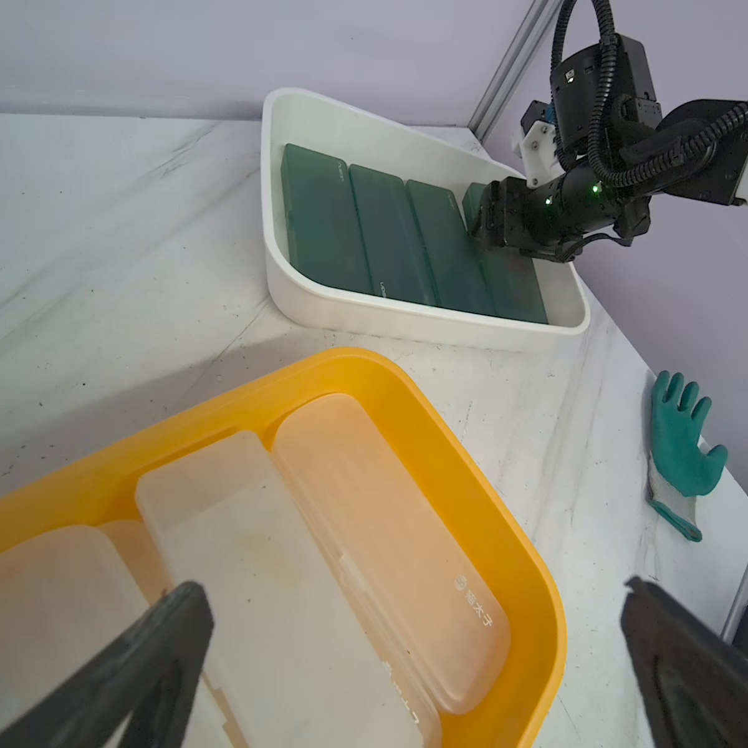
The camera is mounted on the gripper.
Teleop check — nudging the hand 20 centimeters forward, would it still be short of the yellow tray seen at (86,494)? No
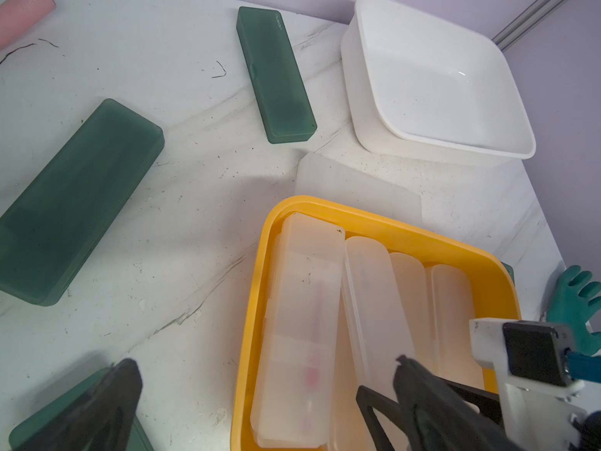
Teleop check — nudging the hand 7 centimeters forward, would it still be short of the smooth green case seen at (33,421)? No
